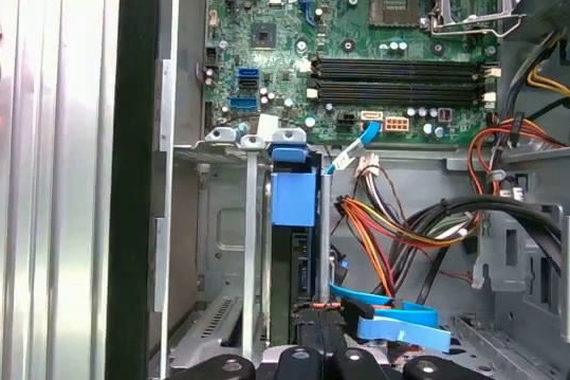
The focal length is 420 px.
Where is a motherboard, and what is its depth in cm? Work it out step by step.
Position in the image: (324, 43)
Opposite edges: (207, 26), (490, 30)
Size in pixels = √((490 − 207)² + (30 − 26)²) = 283 px
True size ≈ 23.1 cm
Distance from the camera = focal length × true size ÷ size in pixels = 420 × 23.1 ÷ 283 = 34.3 cm
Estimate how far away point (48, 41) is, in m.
0.38
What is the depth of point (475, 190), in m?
0.33
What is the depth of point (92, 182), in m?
0.37
